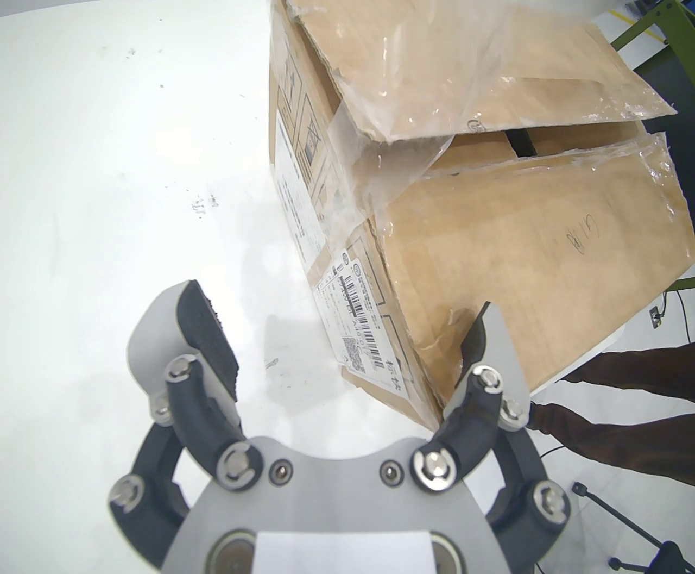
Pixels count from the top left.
Please determine whether the box located at 516,243 is closer to the camera than the table located at 108,163.
Answer: Yes.
Let me know the depth of the spot at pixel 466,400. In m, please. Roughly is fine.
Answer: Around 0.08 m.
What's the z-distance of the spot at pixel 92,482 from the camera in m? Roughly is fine.
Answer: Around 0.19 m.
I want to know how far the spot at pixel 269,411 is from the camera. In m, please. Roughly is fine.
Answer: Around 0.24 m.
The spot at pixel 488,259: less than 0.05 m from camera?
Answer: No.
Tell me the distance from the camera to the spot at pixel 563,247. In m, please. Roughly is fine.
Answer: Around 0.15 m.
Which one is more distant from the lens: the spot at pixel 518,27 or the spot at pixel 147,339?
Answer: The spot at pixel 518,27.
